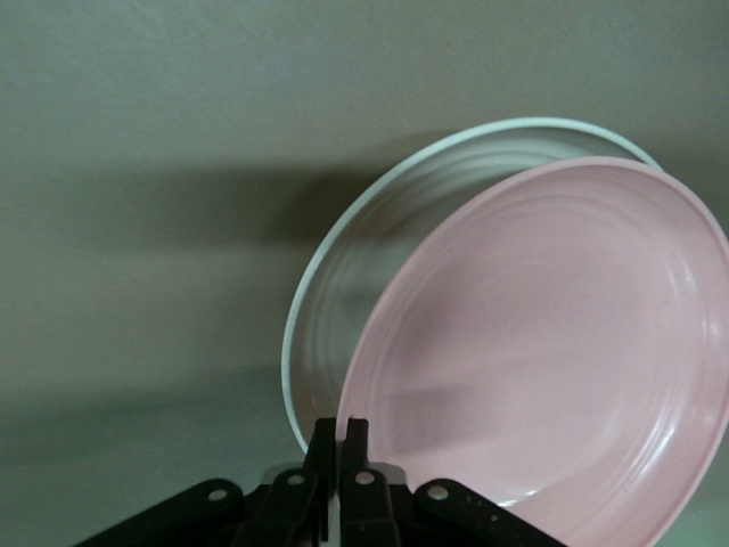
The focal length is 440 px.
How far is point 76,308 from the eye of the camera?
6.59 inches

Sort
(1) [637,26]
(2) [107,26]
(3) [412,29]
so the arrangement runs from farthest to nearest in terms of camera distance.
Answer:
(1) [637,26] > (3) [412,29] > (2) [107,26]

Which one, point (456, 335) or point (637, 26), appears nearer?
point (456, 335)

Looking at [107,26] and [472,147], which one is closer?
[107,26]

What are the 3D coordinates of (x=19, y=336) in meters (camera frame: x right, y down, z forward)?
(-0.132, 0.022, 0.166)

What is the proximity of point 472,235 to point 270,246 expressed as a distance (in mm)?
83

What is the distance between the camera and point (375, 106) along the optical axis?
6.57 inches

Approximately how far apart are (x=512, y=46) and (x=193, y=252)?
148mm

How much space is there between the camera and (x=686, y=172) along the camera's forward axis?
21.4 centimetres

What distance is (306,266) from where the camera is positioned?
0.603 feet

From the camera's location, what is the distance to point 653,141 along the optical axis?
0.667ft

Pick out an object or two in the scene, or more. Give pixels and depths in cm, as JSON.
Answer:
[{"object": "beige plate", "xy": [365, 262], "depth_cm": 18.0}, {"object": "pink plate", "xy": [547, 354], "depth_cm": 15.9}]

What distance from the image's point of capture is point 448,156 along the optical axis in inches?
6.70

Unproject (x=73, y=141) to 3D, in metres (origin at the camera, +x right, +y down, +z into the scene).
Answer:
(-0.099, -0.046, 0.147)

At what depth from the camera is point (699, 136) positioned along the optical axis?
20.8 centimetres

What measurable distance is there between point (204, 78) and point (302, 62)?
3.4cm

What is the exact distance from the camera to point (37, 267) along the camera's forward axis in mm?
159

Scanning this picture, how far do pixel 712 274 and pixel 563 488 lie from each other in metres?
0.096
